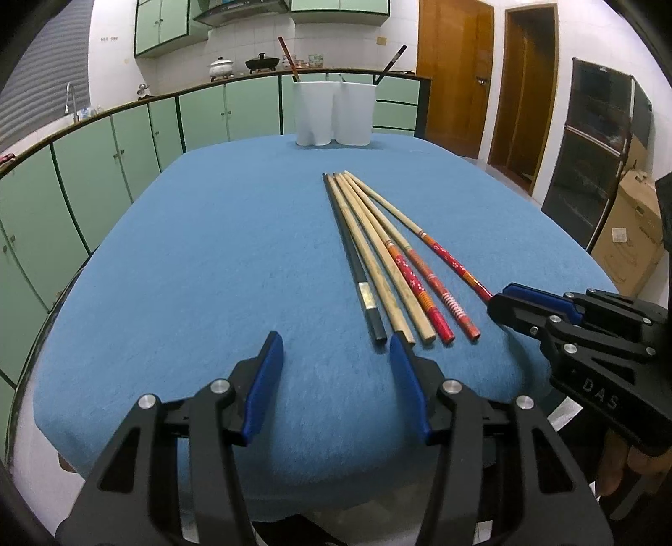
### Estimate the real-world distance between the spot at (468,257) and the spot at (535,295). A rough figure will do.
69 millimeters.

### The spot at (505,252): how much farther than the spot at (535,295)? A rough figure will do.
69 millimeters.

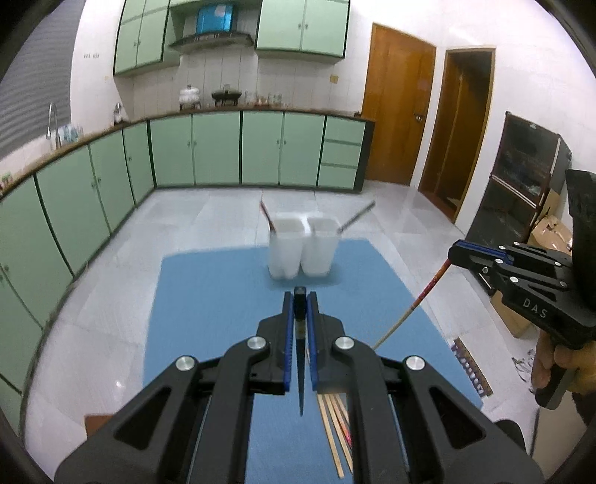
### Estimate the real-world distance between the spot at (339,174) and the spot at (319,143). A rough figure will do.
377 millimeters.

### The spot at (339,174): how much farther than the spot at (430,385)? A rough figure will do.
2094 millimeters.

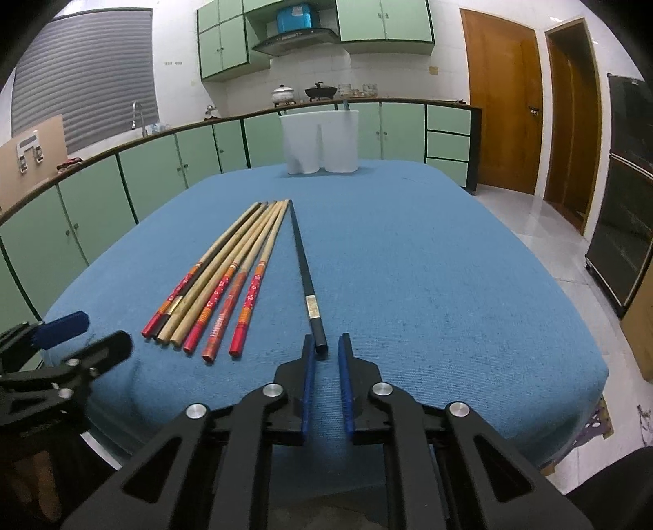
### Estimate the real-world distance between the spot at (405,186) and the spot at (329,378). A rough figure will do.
327 millimeters.

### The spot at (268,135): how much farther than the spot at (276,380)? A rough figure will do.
1956 millimeters.

